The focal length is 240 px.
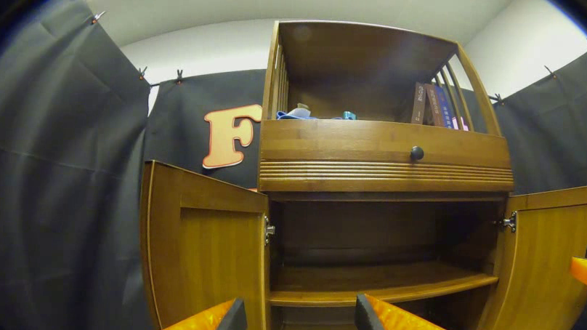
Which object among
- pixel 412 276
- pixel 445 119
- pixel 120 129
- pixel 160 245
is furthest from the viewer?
pixel 120 129

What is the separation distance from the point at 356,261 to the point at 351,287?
25.1 centimetres

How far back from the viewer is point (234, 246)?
0.908 ft

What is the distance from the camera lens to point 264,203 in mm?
399

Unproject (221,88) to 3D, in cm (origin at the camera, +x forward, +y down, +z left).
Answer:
(109.1, -45.3, 35.8)

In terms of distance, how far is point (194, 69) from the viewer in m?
1.20

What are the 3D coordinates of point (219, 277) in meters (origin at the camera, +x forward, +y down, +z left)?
(0.224, 0.141, 0.086)

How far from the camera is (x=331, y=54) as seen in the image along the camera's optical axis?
729 millimetres

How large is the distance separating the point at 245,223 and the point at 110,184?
756 mm

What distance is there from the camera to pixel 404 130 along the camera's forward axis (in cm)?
41.4

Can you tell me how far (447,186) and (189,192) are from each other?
16.86 inches

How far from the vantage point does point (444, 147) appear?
0.40 m

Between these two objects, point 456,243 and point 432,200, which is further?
point 456,243

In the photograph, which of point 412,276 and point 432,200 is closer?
point 432,200

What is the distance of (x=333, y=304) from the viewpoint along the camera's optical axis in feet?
1.21

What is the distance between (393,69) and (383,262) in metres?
0.80

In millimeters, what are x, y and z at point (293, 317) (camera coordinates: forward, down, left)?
(681, 628, -1)

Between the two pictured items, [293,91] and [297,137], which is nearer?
[297,137]

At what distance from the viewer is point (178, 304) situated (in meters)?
0.14

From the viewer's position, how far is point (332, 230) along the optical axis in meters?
0.72

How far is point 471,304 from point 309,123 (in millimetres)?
698

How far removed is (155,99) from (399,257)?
1.43 meters

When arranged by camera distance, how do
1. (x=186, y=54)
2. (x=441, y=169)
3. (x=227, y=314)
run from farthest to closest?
(x=186, y=54) > (x=441, y=169) > (x=227, y=314)
